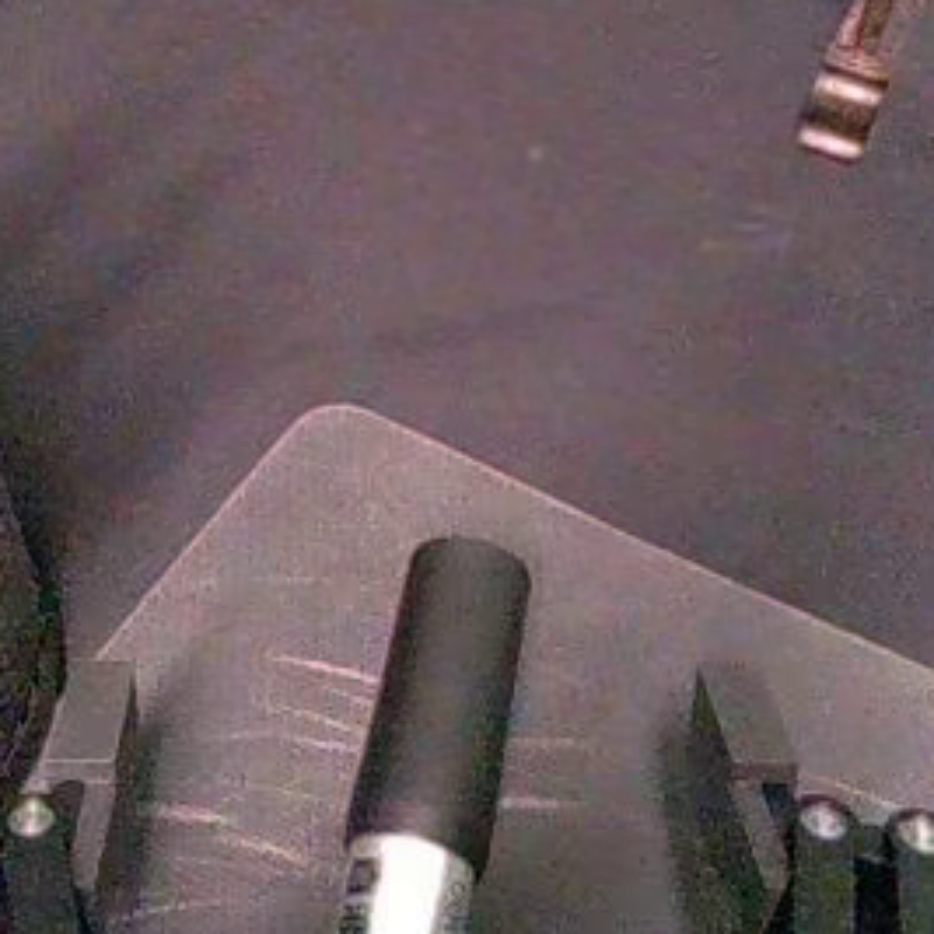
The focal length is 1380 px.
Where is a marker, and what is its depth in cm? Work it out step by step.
Position in the image: (442, 690)
Edges: (363, 759), (501, 782)
Size in pixels = √((501 − 363)² + (782 − 759)²) = 140 px
Actual size ≈ 1.9 cm
Depth = focal length × actual size ÷ size in pixels = 1380 × 1.9 ÷ 140 = 18.7 cm
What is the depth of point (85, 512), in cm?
23.3
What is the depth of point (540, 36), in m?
0.328
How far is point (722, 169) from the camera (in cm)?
29.4
